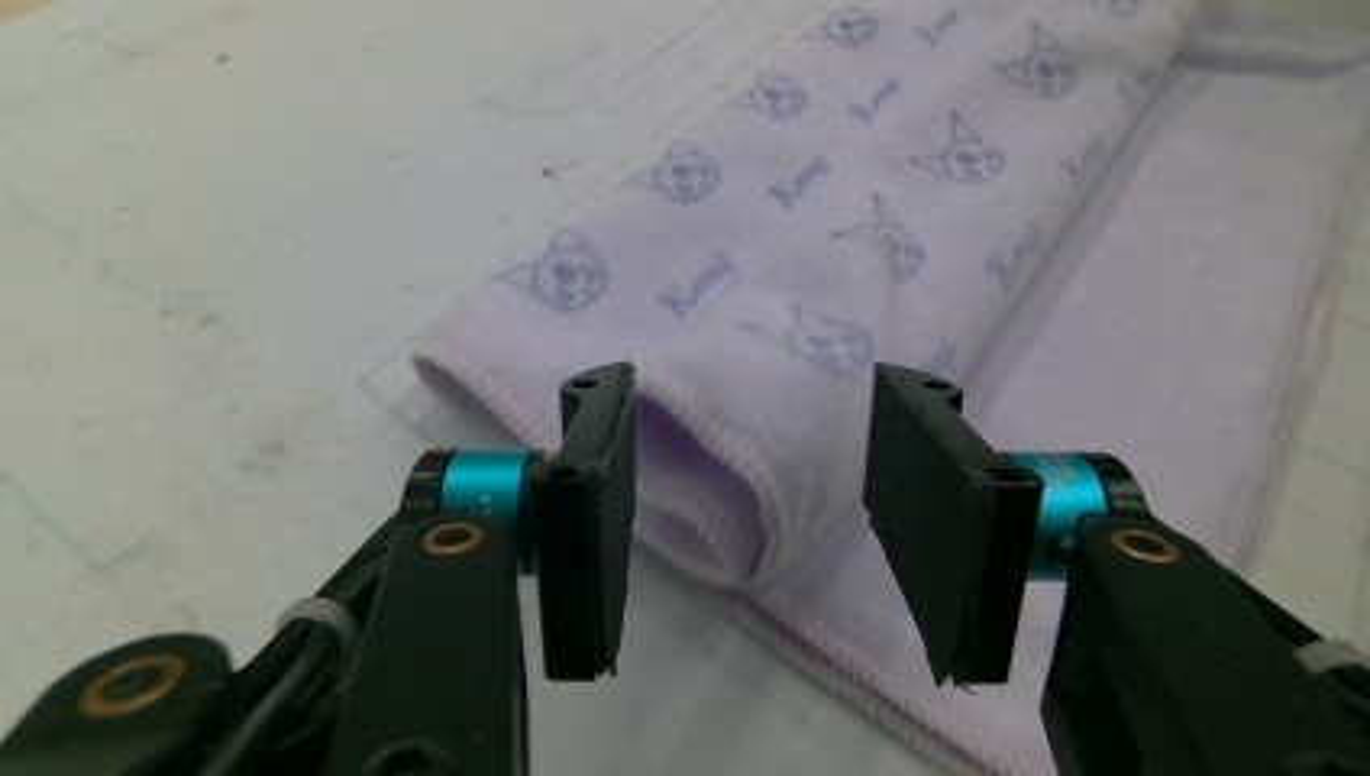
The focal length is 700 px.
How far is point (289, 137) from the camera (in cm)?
25.2
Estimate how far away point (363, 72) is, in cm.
27.7
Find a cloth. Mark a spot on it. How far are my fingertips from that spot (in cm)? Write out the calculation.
Where the fingertips would meet: pixel (745, 434), depth ≈ 11.4 cm
Cloth: pixel (835, 234), depth ≈ 18.8 cm
Forward = object depth − fingertip depth = 18.8 − 11.4 = 7.4 cm
Right of the fingertips ≈ 3.1 cm
Down from the fingertips ≈ -4.9 cm
Straight-line distance = √(forward² + right² + down²) = √(7.4² + 3.1² + (-4.9)²) = 9.4 cm
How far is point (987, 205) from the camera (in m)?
0.20
